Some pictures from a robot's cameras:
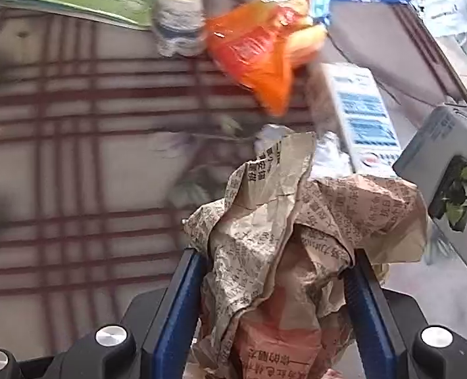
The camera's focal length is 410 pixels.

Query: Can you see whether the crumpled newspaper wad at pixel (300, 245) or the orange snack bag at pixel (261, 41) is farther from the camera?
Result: The orange snack bag
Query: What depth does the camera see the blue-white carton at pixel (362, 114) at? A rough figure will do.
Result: Approx. 12 in
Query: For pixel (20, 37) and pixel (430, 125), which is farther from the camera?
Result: Pixel (20, 37)
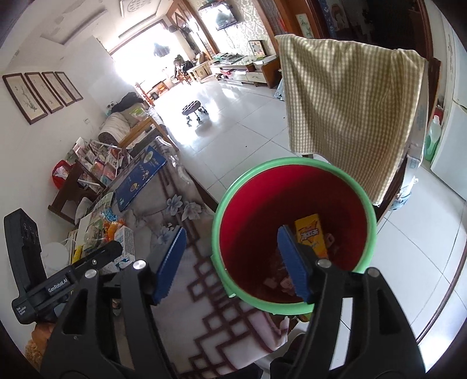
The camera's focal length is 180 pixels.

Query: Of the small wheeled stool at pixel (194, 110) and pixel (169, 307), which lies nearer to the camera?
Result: Pixel (169, 307)
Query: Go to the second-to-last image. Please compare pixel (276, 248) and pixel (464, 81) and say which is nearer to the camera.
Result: Pixel (276, 248)
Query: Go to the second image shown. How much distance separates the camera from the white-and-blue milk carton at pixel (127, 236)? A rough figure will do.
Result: Approx. 16 in
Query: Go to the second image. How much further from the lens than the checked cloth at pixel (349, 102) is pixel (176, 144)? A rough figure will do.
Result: Approx. 79 in
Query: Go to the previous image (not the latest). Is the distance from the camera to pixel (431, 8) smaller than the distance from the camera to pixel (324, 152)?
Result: No
